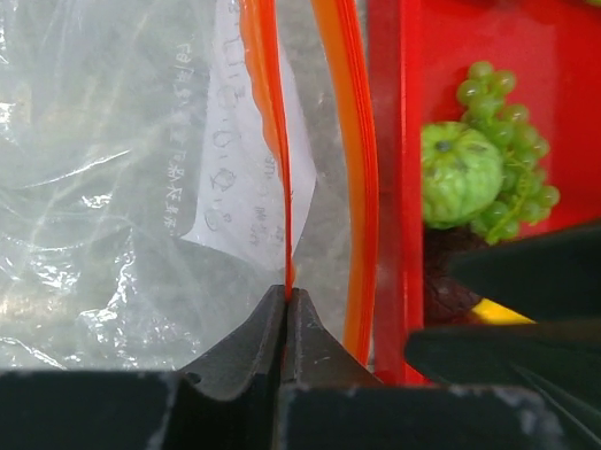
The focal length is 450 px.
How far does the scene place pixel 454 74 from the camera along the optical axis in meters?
0.354

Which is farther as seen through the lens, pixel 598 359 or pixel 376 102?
pixel 376 102

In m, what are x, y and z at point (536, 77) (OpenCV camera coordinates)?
(0.200, -0.125, 0.381)

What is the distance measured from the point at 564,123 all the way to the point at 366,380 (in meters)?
0.408

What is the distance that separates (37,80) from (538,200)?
0.351 metres

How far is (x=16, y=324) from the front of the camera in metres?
0.271

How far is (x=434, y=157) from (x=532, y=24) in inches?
7.31

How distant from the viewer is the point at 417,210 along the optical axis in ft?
0.876

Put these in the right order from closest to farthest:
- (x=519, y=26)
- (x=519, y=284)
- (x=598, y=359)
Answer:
(x=598, y=359)
(x=519, y=284)
(x=519, y=26)

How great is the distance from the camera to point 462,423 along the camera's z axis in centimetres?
3.1

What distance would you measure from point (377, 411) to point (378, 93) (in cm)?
30.7

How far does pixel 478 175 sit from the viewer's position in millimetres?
281

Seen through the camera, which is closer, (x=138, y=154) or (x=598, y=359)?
(x=598, y=359)

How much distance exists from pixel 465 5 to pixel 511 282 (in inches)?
10.03

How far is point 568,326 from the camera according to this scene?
4.92 inches

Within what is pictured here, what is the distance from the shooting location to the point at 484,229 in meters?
0.340

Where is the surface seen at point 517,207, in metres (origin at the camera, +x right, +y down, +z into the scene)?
(0.160, -0.013, 0.328)

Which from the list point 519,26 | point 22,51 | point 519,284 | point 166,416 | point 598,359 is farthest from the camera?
point 519,26

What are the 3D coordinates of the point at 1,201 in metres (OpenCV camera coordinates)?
(-0.174, -0.014, 0.264)

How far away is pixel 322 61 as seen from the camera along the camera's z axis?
321 mm

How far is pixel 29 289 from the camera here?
27.2cm

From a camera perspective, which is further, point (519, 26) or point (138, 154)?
point (519, 26)

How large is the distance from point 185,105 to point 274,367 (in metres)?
0.243
